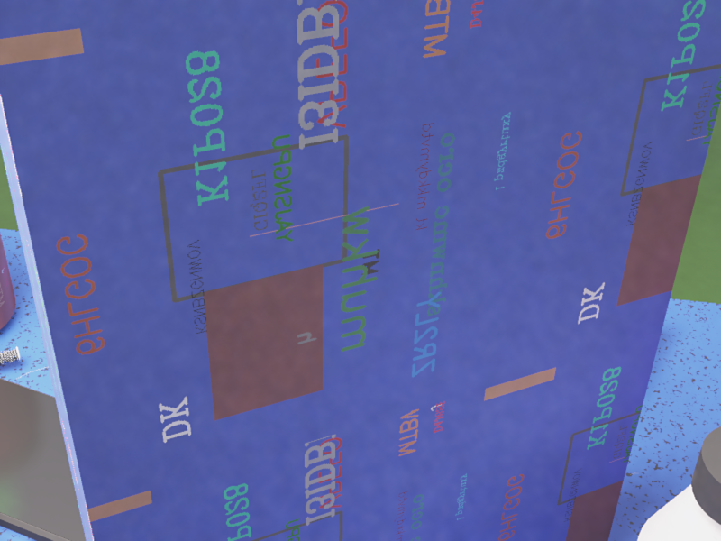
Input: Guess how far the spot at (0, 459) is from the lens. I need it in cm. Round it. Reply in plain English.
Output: Estimated at 44cm.
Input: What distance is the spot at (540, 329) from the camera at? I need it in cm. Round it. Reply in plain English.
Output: It's roughly 31cm from the lens.
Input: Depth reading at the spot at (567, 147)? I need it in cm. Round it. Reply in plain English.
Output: Roughly 27cm from the viewpoint.
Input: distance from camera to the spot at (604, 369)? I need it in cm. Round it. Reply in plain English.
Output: It's 33cm away.
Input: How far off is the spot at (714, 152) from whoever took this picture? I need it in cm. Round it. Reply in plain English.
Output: Roughly 223cm from the viewpoint.
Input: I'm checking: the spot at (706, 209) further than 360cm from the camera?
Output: No
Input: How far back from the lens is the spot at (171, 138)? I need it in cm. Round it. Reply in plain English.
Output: Approximately 22cm.
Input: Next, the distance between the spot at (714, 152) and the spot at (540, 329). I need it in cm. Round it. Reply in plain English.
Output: Estimated: 209cm.
